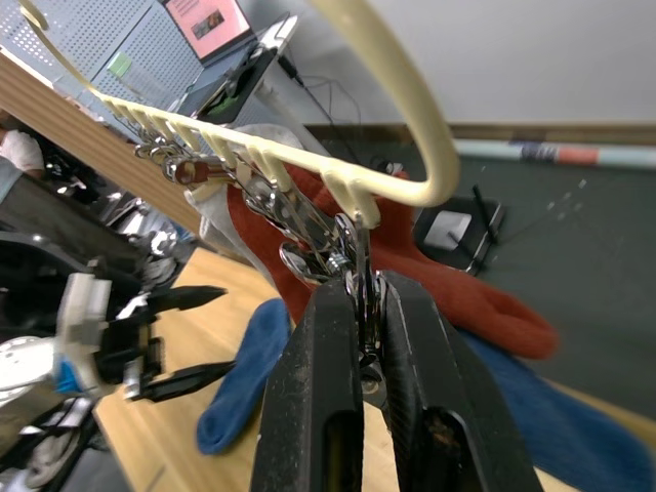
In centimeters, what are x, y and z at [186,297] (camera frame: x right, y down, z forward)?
(-12.7, 4.9, 35.3)

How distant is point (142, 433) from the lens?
20.38 inches

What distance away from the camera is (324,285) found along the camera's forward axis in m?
0.088

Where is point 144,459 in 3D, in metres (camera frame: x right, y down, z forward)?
(-0.228, 0.268, 0.486)

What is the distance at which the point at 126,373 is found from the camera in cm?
30.3

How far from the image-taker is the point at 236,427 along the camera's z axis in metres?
0.404

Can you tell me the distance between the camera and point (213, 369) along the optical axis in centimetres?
32.6

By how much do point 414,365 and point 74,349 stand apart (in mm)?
298

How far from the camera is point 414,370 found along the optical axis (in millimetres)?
64

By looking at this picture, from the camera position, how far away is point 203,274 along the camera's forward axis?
26.02 inches

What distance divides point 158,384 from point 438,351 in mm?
301

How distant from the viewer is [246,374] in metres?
0.435

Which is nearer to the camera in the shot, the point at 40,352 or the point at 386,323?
the point at 386,323

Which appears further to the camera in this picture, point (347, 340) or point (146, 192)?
point (146, 192)

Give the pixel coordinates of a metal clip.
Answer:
[354,261]

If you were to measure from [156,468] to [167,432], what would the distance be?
41 millimetres

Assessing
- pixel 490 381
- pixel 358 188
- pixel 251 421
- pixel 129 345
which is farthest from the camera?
pixel 251 421
